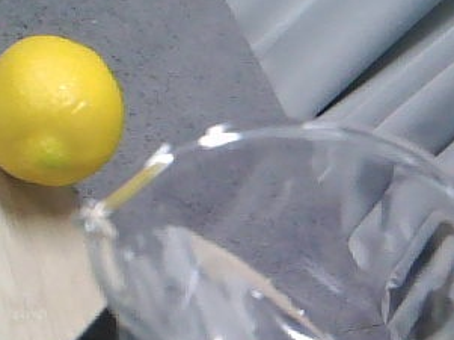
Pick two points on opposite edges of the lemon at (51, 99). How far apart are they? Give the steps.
Real size ≈ 7.0 cm
Opposite edges: (36, 181), (64, 37)
Size in pixels = √((64 - 36)² + (181 - 37)²) = 147 px
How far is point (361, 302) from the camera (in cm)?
11.7
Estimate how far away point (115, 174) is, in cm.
44.9
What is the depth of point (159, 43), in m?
0.595
